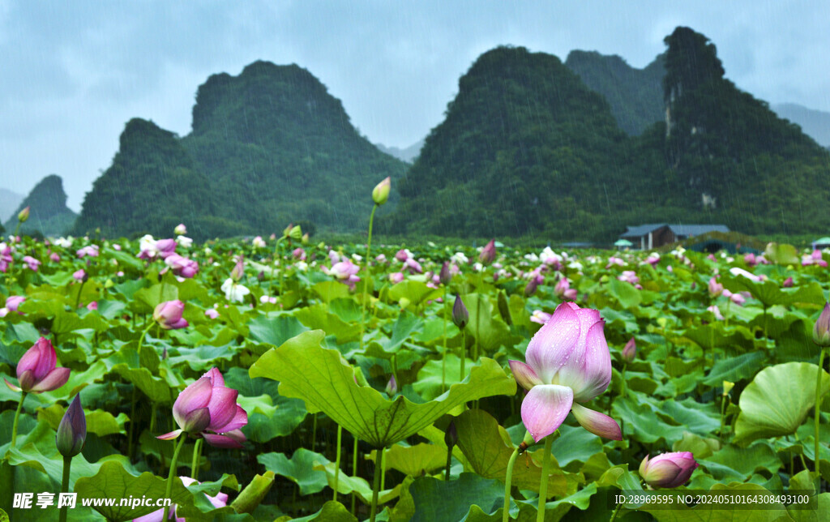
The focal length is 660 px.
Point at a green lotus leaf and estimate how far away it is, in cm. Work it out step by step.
Position in the image: (366, 403)
Edge pixels: (249, 373), (513, 392)
Apparent size = sqrt((513 - 249)**2 + (392 - 373)**2) = 265 px
Physical size ~ 42.5 cm
Distance = focal length * physical size / apparent size = 660 * 42.5 / 265 = 105.8 cm
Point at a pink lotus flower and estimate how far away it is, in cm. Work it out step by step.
Position in the image: (566, 374)
Edge pixels: (553, 431), (575, 304)
Apparent size = sqrt((575 - 553)**2 + (431 - 304)**2) = 129 px
Physical size ~ 20.3 cm
Distance = focal length * physical size / apparent size = 660 * 20.3 / 129 = 103.9 cm
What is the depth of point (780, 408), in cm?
115.7
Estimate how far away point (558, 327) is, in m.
1.037
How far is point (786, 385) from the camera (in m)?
1.158
